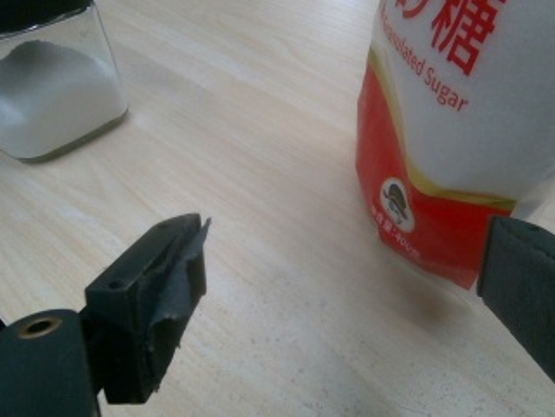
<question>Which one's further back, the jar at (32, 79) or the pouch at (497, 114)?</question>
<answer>Looks like the jar.</answer>
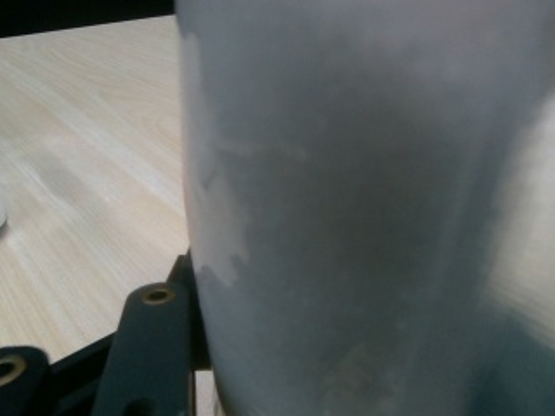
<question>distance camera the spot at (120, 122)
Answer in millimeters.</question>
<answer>Close to 314mm.</answer>
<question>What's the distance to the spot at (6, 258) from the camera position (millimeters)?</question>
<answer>Roughly 186mm from the viewpoint.</answer>
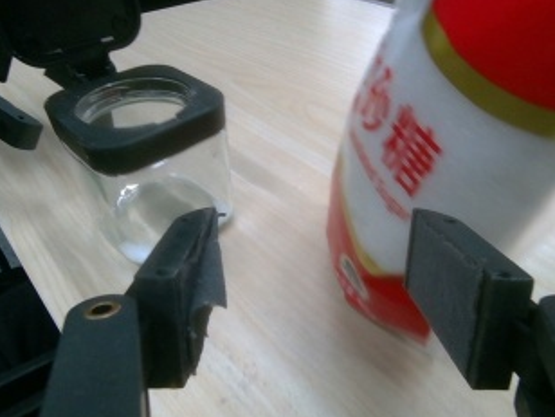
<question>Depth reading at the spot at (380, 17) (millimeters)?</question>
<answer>Roughly 568mm.</answer>
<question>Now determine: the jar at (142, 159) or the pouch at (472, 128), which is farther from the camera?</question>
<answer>The jar is the more distant one.</answer>
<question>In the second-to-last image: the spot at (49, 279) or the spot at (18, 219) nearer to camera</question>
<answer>The spot at (49, 279) is nearer the lens.</answer>
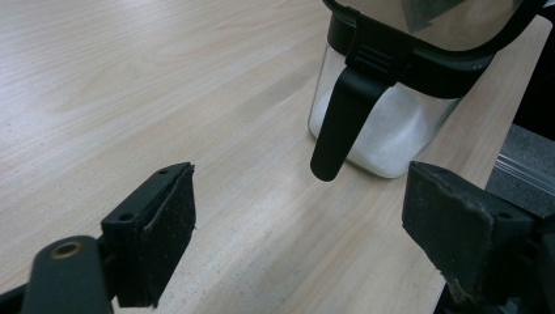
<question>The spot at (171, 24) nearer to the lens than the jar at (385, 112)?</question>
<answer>No.</answer>
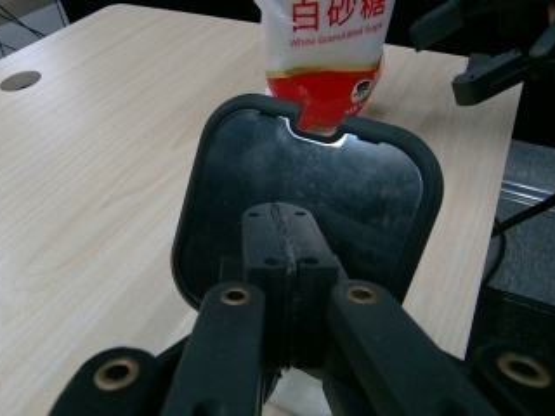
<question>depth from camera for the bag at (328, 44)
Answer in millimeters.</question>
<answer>Depth: 277mm.</answer>
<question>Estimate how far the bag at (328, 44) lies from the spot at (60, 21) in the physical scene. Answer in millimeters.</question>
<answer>approx 1352mm</answer>
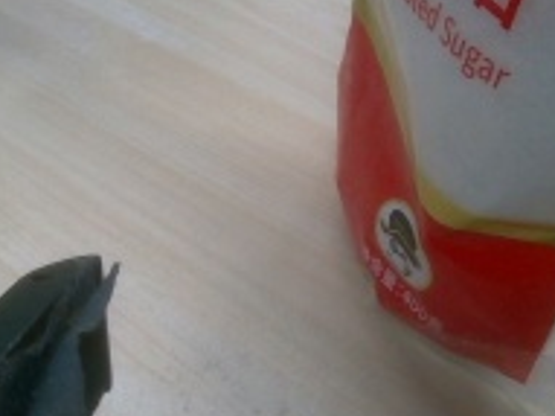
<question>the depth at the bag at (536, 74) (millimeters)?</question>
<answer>Estimated at 100mm.</answer>
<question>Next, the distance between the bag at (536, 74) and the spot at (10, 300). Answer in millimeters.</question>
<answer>Just about 84mm.</answer>
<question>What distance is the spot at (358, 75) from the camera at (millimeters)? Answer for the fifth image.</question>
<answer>302mm or so.</answer>
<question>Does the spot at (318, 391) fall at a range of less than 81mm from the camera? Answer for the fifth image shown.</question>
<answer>No.</answer>
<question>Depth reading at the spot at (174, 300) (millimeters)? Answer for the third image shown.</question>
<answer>About 71mm.</answer>
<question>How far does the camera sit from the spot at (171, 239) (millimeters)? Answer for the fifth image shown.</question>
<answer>Somewhere near 260mm.</answer>
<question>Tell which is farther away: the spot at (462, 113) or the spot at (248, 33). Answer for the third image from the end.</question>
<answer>The spot at (248, 33) is farther.</answer>
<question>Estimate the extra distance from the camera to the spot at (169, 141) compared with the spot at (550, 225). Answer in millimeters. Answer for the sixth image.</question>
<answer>I'd say 114mm.</answer>
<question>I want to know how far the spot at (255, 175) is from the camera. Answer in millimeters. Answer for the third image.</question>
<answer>Its depth is about 289mm.</answer>
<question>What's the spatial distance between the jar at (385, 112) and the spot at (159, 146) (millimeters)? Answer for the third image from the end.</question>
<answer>About 136mm apart.</answer>
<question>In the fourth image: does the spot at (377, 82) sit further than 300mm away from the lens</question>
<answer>No.</answer>
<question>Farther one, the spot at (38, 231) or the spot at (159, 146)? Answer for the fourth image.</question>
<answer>It's the spot at (159, 146).</answer>
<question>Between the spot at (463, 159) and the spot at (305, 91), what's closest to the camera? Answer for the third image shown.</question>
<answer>I'd say the spot at (463, 159).</answer>
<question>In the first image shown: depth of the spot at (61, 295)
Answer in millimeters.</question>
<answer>Close to 166mm.</answer>
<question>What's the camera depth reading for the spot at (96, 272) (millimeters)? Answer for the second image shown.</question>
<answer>Depth: 183mm.</answer>
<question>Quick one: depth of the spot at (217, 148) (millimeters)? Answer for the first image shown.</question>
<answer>Looks like 225mm.</answer>
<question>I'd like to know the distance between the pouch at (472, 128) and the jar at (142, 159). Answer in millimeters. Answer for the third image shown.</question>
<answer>About 130mm.</answer>
